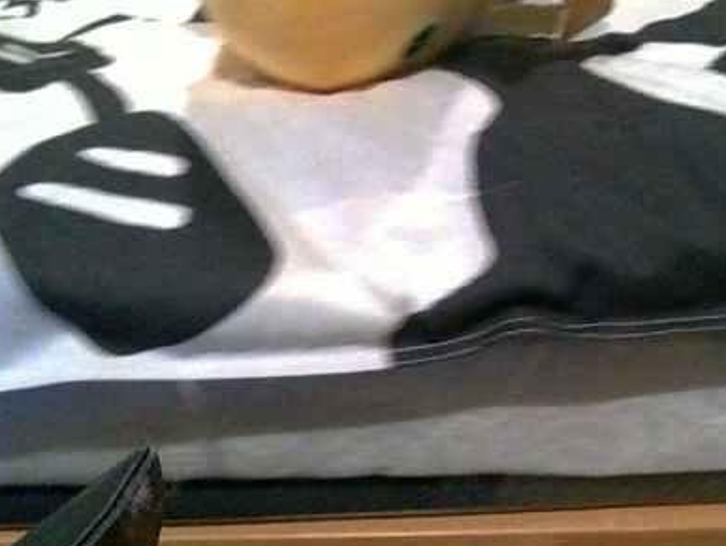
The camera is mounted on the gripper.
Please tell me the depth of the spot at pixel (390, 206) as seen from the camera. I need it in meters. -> Approximately 0.218 m
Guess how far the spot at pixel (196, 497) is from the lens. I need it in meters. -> Approximately 0.239 m
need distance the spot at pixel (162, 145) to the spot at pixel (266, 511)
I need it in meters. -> Approximately 0.119 m
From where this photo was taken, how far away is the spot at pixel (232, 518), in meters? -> Approximately 0.235 m
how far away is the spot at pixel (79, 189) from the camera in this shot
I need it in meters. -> Approximately 0.218 m
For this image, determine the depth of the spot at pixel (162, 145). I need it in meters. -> Approximately 0.234 m
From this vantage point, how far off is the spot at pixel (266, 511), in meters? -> Approximately 0.238 m
